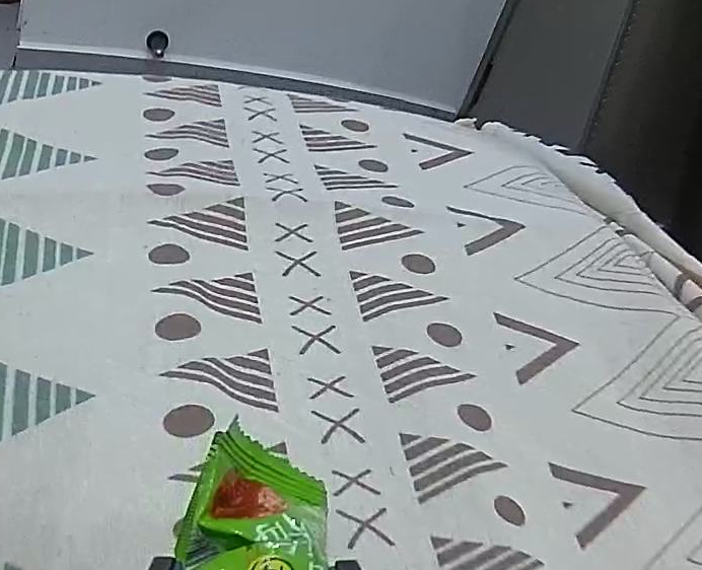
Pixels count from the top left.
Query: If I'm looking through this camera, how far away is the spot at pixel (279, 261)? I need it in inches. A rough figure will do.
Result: roughly 14 in
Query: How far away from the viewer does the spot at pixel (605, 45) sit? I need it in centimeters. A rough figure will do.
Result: roughly 115 cm
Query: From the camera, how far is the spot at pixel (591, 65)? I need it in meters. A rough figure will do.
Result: roughly 1.19 m
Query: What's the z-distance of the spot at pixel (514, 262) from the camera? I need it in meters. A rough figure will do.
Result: roughly 0.40 m
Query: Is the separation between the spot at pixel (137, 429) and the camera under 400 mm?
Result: yes
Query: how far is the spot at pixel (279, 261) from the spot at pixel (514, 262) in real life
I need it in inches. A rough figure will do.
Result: roughly 5 in
